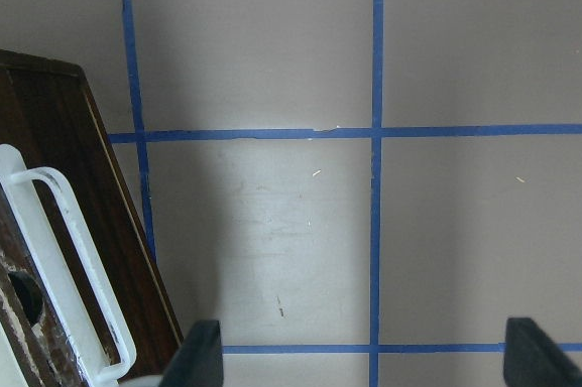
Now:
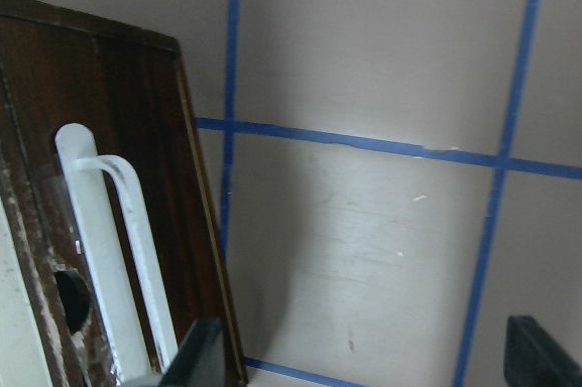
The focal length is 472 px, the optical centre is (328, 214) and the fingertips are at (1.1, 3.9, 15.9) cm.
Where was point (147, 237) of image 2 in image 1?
[86, 232]
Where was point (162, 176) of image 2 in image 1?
[87, 188]
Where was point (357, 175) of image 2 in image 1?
[262, 163]
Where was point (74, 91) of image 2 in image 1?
out of view
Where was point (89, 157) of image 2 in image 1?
[22, 171]
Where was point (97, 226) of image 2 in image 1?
[38, 231]
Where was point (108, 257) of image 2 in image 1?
[52, 257]
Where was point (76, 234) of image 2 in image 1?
[21, 239]
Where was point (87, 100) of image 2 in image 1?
[10, 124]
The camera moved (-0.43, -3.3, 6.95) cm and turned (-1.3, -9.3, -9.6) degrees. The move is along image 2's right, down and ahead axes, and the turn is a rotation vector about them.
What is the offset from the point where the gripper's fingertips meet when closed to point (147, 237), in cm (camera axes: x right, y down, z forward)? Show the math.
Match in image 1: (86, 232)
Lens distortion: small
Corrected for the turn = (86, 232) rotated by (1.3, 9.3, 9.6) degrees = (177, 189)
Disparity in y = 189 - 237 = -48 px
Pixels from centre = 189 - 214 = -25 px
Depth = (focal length · move down - pixels from centre · move ahead) / disparity = (472 · (-3.3) - (-25) · 6.95) / (-48) = (-1557.6 - (-173.75)) / (-48) = -1383.85 / (-48) = 28.8 cm
Right of the camera = (x - centre x) · depth / focal length = (147 - 328) · 28.8 / 472 = -11.0 cm
Down from the camera = (y - centre y) · depth / focal length = (237 - 214) · 28.8 / 472 = 1.4 cm
Offset = (right, down, depth) - fingertips = (-11.0, 1.4, 28.8) - (1.1, 3.9, 15.9) = (-12.1, -2.5, 12.9) cm
Would closing now pinch that exact spot? no
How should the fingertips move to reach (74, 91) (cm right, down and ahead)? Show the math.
Match in image 1: out of view, so can't triangulate
Depth by eye ≈ 29.2 cm
Right of the camera = (x - centre x) · depth / focal length = (74 - 328) · 29.2 / 472 = -15.7 cm
Down from the camera = (y - centre y) · depth / focal length = (91 - 214) · 29.2 / 472 = -7.6 cm
Offset = (right, down, depth) - fingertips = (-15.7, -7.6, 29.2) - (1.1, 3.9, 15.9) = (-16.8, -11.5, 13.3) cm
Would closing now pinch that exact spot? no
